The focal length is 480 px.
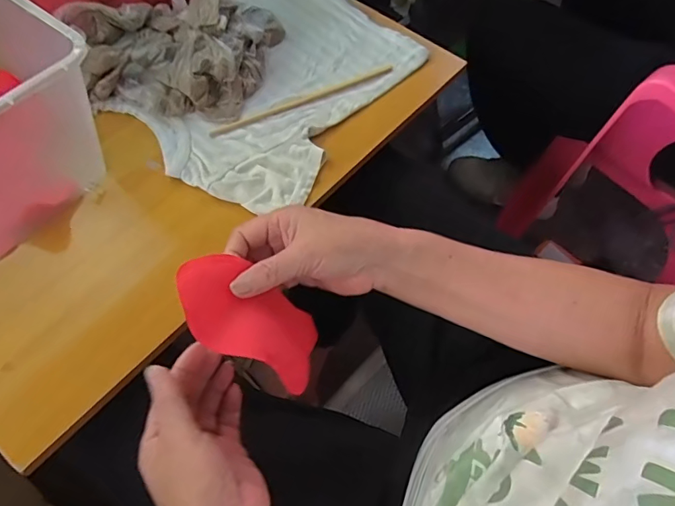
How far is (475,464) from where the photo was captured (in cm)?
32.1

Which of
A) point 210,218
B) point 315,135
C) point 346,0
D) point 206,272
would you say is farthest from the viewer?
point 346,0

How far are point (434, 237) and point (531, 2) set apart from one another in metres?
0.556

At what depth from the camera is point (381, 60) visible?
57.8 centimetres

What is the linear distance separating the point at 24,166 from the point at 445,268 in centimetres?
39.5

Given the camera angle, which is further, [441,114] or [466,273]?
[441,114]

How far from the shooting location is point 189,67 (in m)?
0.497

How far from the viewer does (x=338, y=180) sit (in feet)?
1.595

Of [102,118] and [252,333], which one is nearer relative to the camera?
[252,333]

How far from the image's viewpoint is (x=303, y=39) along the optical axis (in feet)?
1.933

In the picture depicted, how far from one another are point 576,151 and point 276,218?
61.9cm

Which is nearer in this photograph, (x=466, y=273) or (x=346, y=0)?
(x=466, y=273)

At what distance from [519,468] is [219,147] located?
0.389 meters

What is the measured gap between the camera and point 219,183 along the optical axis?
1.518 ft

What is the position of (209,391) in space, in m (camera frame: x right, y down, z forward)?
(-0.099, 0.107, 0.371)

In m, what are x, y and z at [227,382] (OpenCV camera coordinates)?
(-0.087, 0.102, 0.379)

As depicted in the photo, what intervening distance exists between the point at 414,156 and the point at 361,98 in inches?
22.52

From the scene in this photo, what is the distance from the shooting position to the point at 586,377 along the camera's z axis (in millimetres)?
386

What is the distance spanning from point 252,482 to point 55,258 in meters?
0.284

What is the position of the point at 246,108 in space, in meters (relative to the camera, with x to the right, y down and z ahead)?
(-0.097, -0.156, 0.518)

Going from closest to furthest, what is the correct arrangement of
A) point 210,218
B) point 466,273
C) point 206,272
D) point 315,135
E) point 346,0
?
point 206,272, point 466,273, point 210,218, point 315,135, point 346,0

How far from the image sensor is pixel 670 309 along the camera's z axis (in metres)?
0.321

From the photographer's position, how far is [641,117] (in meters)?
0.642
